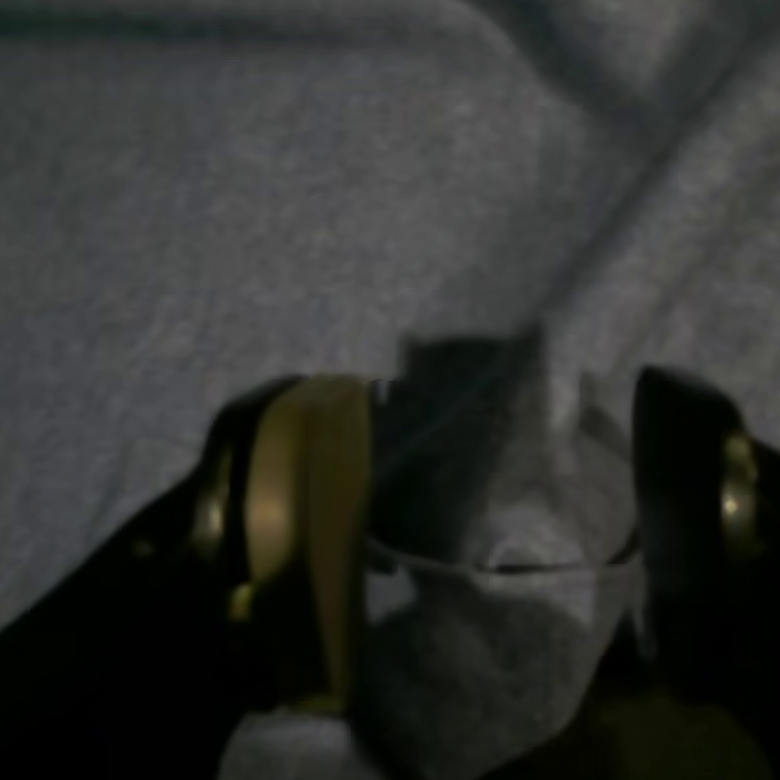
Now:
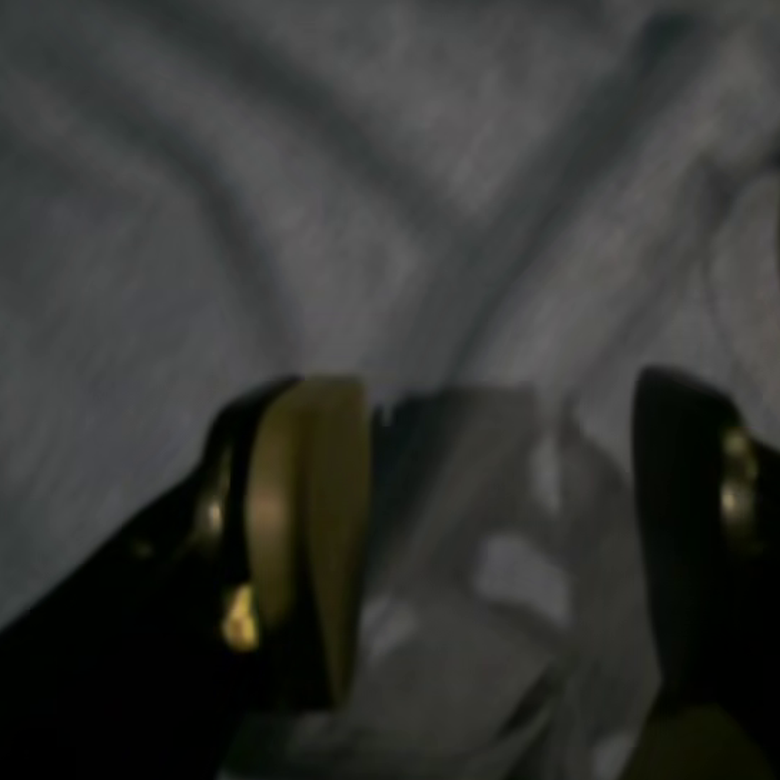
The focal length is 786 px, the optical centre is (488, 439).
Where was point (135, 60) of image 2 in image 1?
out of view
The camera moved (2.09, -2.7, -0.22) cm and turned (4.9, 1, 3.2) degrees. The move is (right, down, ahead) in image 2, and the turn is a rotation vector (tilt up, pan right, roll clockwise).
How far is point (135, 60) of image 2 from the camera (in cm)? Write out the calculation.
Match in image 1: out of view, so can't triangulate
Depth: about 22.7 cm
